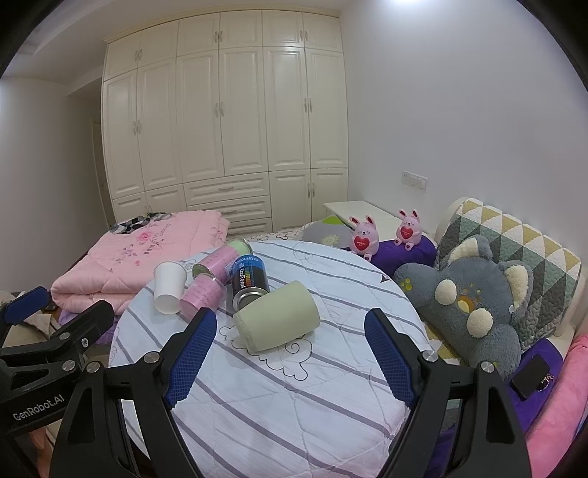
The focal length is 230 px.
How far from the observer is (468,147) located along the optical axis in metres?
0.76

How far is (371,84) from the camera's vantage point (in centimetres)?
135.5

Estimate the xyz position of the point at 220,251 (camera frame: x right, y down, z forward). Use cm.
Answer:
(-14.1, -0.2, 44.6)

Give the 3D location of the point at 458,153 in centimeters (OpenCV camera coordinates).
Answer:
(86.1, -50.3, 83.5)

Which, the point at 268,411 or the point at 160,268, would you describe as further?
the point at 160,268

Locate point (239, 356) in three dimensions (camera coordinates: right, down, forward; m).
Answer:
(-0.070, 0.145, 0.288)

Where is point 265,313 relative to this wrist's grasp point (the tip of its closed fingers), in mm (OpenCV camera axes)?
(-32, 43, 155)

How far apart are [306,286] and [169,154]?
189.0cm

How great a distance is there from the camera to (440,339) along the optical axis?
632 mm

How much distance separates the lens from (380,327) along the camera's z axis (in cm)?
9.3

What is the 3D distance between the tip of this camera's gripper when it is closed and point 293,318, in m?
0.17

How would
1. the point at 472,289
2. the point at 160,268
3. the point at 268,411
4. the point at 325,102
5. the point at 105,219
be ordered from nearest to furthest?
the point at 268,411
the point at 160,268
the point at 472,289
the point at 325,102
the point at 105,219

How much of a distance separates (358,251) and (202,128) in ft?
5.56

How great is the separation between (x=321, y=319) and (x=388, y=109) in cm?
160.8

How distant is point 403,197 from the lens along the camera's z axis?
1.39 meters

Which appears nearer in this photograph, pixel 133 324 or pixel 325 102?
pixel 133 324

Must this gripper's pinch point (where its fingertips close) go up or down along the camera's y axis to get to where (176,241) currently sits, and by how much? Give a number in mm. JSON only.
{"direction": "up", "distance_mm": 90}

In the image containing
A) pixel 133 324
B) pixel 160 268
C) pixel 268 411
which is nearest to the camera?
pixel 268 411

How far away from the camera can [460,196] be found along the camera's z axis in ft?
2.95

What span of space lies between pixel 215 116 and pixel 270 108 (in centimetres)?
48.2

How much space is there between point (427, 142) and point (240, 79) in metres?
1.58

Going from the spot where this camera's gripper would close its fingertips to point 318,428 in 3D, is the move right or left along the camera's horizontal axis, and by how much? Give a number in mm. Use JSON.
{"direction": "right", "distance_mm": 29}

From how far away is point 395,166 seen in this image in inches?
55.09

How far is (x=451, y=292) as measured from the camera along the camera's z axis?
0.61 m

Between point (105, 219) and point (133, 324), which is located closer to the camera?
point (133, 324)

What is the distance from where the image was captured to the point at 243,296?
0.34 metres

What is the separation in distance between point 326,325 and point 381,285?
0.15m
